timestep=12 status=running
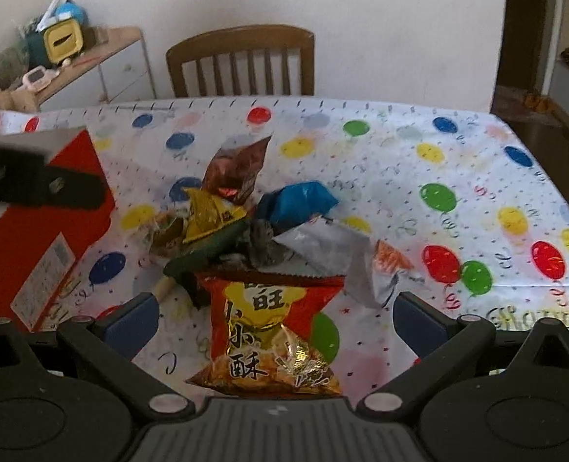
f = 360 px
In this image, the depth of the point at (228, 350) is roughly 0.208 m.
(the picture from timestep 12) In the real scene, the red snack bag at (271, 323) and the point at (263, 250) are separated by 0.110 m, point to point.
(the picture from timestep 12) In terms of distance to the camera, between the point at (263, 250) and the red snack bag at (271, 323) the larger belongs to the point at (263, 250).
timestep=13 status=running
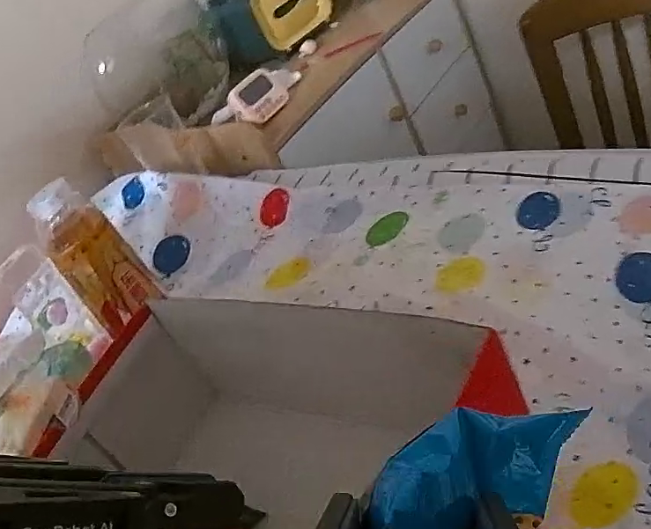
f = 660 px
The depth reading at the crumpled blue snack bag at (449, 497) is 0.121 m.
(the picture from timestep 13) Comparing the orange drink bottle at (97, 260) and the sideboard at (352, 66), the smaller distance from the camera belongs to the orange drink bottle.
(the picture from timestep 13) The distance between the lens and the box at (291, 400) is 0.448 m.
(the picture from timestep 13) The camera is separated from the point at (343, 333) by 0.362 m.
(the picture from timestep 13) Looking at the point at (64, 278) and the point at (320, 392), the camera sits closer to the point at (320, 392).
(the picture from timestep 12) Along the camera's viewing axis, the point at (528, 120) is 2.031 m out.
